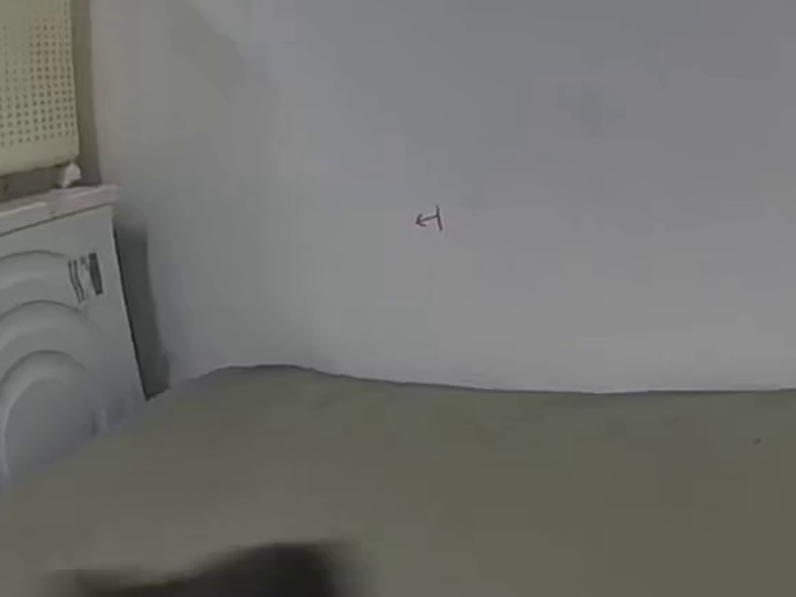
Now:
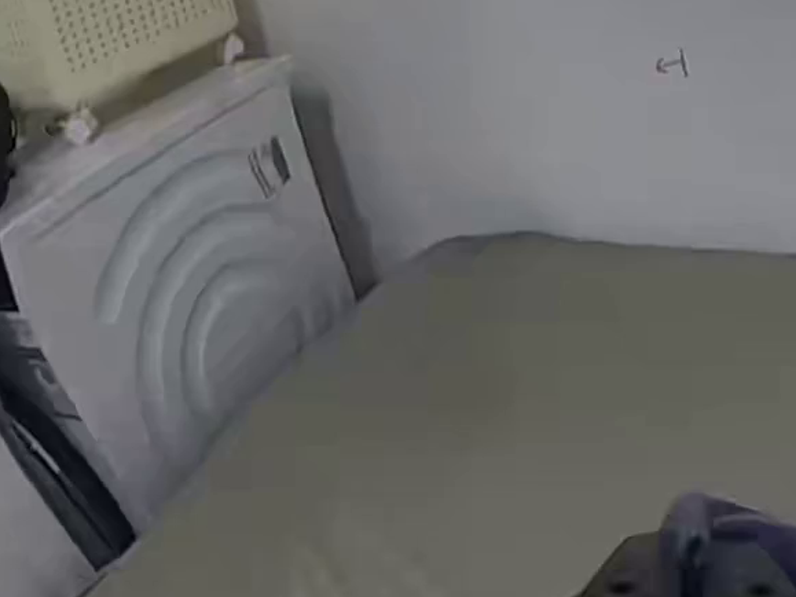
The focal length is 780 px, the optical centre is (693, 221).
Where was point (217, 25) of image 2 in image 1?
[62, 150]
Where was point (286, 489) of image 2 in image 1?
[54, 522]
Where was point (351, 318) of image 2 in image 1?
[132, 417]
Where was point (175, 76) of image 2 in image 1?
[19, 186]
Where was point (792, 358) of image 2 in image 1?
[503, 456]
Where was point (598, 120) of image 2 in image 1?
[367, 266]
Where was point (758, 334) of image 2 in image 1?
[478, 440]
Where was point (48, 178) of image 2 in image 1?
out of view
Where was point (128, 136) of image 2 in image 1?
out of view
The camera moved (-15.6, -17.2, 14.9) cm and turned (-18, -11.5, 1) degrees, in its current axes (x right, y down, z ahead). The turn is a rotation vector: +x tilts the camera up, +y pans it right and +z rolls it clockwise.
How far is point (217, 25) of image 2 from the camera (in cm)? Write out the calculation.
Match in image 1: (62, 150)
Lens distortion: too large to triangulate
Depth by eye ≈ 108.9 cm
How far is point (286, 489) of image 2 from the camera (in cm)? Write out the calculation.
Match in image 1: (54, 522)
Lens distortion: too large to triangulate
Depth by eye ≈ 74.8 cm
